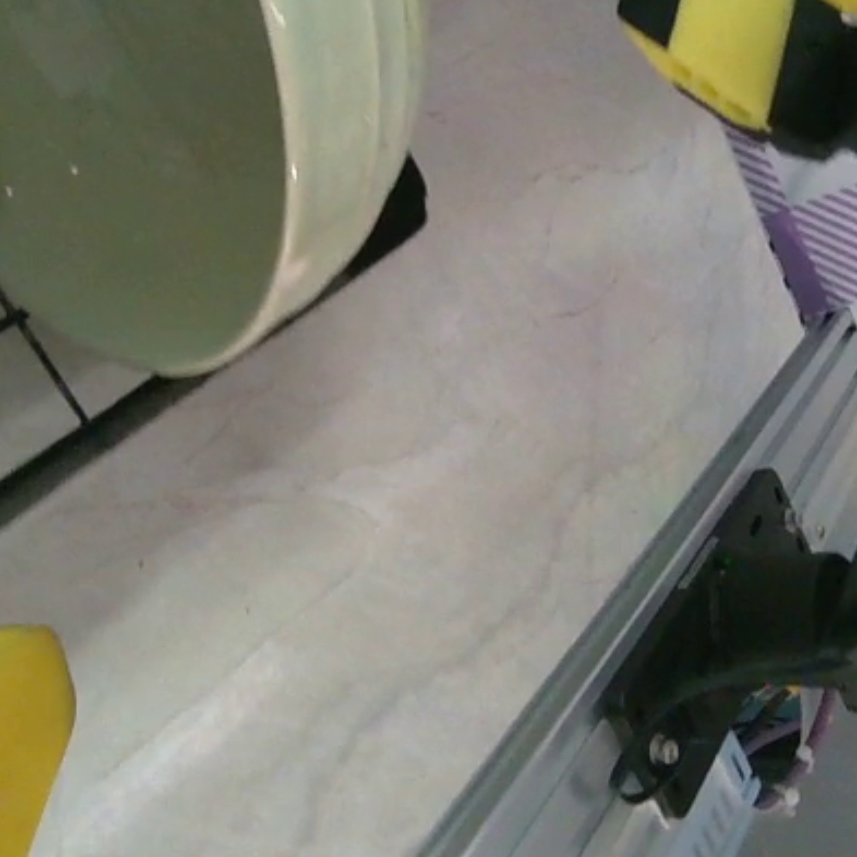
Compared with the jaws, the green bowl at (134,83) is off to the left.
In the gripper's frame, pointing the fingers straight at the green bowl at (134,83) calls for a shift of 9.5 cm to the left and 3.6 cm up.
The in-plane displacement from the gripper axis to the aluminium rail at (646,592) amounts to 7.3 cm to the right and 20.9 cm down.
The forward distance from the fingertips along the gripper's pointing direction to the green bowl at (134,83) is 16.4 cm.
